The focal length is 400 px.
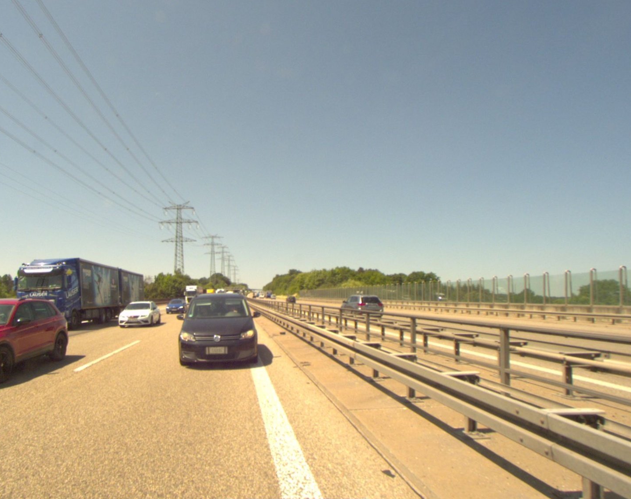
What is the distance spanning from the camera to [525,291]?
1463 inches

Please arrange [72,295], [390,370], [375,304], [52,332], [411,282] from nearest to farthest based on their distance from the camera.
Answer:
[390,370]
[52,332]
[72,295]
[375,304]
[411,282]

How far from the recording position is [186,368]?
26.1ft

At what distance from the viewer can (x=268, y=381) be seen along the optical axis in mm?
7401

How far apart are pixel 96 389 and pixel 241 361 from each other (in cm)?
288

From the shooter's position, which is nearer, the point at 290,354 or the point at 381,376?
the point at 381,376

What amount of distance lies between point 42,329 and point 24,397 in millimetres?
2545

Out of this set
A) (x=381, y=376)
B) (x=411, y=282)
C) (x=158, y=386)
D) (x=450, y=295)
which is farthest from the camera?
(x=411, y=282)

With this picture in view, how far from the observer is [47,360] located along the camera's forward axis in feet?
27.3

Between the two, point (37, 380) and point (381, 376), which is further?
point (37, 380)

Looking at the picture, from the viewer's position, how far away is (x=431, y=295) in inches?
2056

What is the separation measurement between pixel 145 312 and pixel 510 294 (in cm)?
3136

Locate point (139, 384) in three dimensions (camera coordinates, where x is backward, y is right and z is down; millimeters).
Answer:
(-6879, -3370, 2549)

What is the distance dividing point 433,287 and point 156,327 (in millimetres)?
38715

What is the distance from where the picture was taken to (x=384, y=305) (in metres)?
23.3

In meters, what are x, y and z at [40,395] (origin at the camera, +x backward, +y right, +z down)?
(-5.97, -4.85, 2.53)

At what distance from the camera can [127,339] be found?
14646 millimetres

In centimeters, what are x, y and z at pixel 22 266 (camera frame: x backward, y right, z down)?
(-1764, -1483, 65)

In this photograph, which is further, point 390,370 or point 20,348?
point 20,348

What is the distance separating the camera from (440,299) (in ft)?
165

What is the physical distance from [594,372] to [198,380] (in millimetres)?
6075

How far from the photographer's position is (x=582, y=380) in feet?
19.2

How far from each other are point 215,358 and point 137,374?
6.05ft
